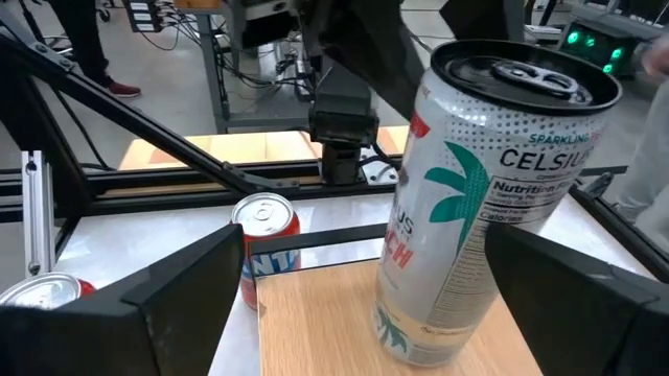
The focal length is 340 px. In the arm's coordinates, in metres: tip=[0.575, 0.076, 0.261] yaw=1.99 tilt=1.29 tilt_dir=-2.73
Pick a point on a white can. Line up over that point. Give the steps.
White can: at (486, 198)
Going straight down, the gripper lands: below the picture
Offset right in the picture ≈ 0.038 m
Offset up in the picture ≈ 0.007 m
Picture right, in the arm's axes = (cos(yaw), sin(yaw)) = (cos(1.99), sin(1.99)) = (-0.407, 0.913)
Picture up, in the arm's axes = (-sin(yaw), cos(yaw)) = (-0.913, -0.407)
Move = offset right × picture right + offset up × picture up = 0.038 × (-0.407, 0.913) + 0.007 × (-0.913, -0.407) = (-0.022, 0.032) m
Target = tip + move = (0.575, 0.076) + (-0.022, 0.032) = (0.553, 0.108) m
Distance to move = √((-0.022)² + 0.032²) = 0.039 m
Lined up to begin with (within 0.02 m)? 0.039 ≥ 0.02, so no
